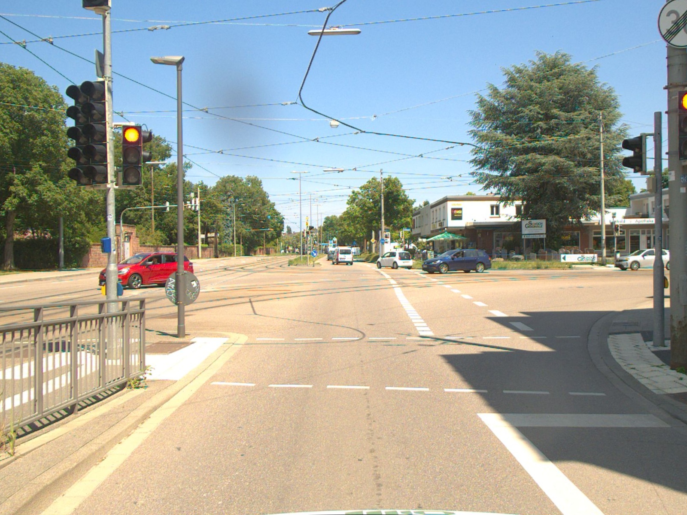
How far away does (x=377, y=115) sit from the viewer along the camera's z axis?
125 ft

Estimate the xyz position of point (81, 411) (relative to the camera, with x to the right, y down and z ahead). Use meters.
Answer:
(-2.33, 1.31, 6.26)

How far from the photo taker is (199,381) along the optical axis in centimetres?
829

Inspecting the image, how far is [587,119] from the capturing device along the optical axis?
61606 mm

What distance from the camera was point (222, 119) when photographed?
125ft

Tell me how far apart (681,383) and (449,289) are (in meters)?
17.5

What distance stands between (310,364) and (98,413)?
3781mm

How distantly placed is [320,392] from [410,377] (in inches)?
56.7

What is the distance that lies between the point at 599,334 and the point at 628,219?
2459 inches

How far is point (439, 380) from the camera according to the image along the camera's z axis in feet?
27.3

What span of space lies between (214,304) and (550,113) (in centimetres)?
4828

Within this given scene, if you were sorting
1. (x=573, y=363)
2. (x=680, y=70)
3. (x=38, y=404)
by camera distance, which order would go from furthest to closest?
(x=573, y=363) → (x=680, y=70) → (x=38, y=404)

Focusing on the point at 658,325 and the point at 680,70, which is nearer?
the point at 680,70

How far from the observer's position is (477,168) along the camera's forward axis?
66587mm

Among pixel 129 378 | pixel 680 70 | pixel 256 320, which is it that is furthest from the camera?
pixel 256 320

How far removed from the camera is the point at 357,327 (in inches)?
543

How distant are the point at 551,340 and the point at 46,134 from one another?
45.9 metres

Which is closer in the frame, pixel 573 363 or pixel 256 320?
pixel 573 363

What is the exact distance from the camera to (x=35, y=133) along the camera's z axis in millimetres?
50087

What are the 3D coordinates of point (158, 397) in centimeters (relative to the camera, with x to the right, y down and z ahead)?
(-186, 134, 705)

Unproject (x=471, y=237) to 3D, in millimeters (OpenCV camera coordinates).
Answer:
(14226, -2190, 76899)

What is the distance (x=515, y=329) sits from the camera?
1313 cm

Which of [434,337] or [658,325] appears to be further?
[434,337]
